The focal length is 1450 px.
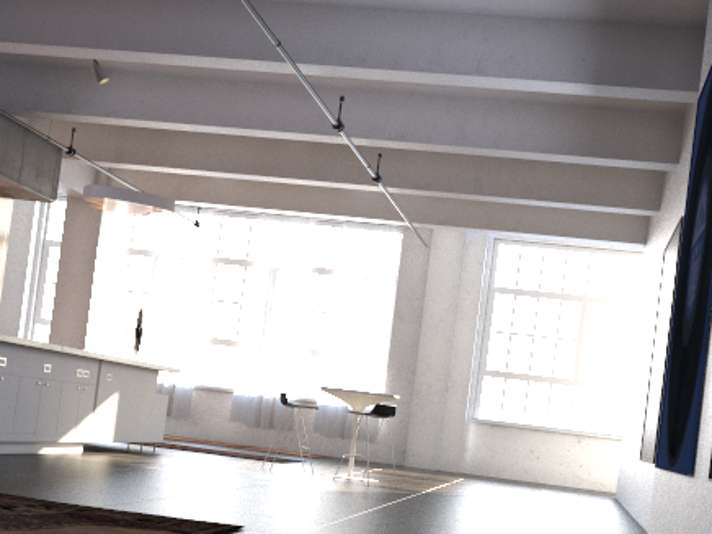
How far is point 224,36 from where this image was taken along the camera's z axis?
12061mm

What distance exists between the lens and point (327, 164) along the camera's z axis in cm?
1778

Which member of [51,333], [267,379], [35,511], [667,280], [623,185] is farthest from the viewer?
[267,379]

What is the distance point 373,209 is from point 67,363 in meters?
8.33

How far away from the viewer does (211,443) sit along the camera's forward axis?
71.2 ft

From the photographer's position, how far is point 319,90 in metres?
14.9

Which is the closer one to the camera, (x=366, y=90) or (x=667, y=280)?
(x=667, y=280)

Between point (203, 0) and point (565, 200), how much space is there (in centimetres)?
655

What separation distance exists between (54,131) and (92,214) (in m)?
2.86

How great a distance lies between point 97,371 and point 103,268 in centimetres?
776

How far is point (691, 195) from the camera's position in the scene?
8176mm

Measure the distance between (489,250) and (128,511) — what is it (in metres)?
16.1

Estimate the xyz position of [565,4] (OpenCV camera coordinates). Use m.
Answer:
(1.58, -1.98, 11.27)

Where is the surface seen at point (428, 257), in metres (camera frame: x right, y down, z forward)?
(1.14, -0.14, 23.13)

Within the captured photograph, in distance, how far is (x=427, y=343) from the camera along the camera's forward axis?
22.8m

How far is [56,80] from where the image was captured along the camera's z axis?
15.3 metres

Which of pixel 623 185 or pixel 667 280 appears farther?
pixel 623 185

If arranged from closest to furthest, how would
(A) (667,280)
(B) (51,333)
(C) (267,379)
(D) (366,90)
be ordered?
1. (A) (667,280)
2. (D) (366,90)
3. (B) (51,333)
4. (C) (267,379)

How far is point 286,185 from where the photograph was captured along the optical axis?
68.1ft

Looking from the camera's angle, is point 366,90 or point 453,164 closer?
point 366,90

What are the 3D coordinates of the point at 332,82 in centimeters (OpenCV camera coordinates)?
(-25, -184, 1469)

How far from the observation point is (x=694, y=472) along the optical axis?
6.01 meters

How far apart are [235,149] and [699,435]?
41.0 ft
